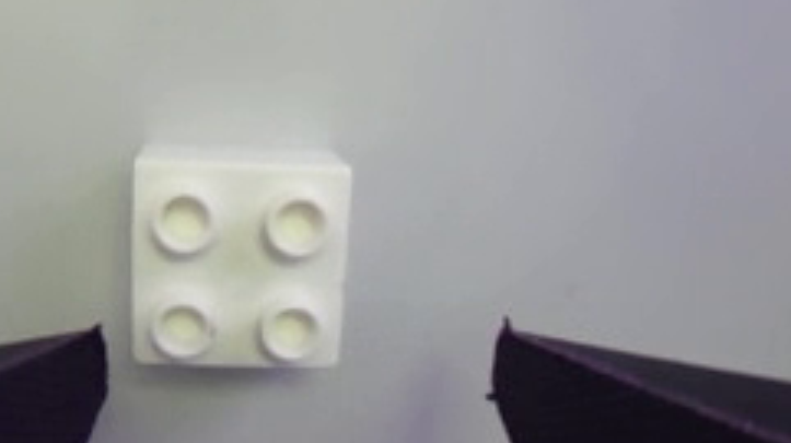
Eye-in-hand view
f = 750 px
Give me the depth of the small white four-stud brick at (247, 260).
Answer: About 123 mm.
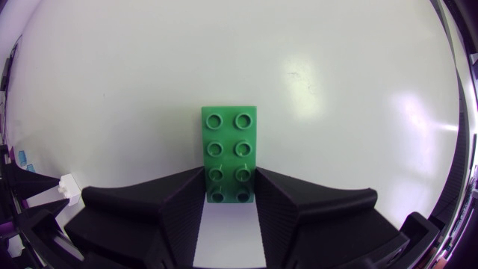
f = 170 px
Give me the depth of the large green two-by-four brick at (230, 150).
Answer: About 106 mm.
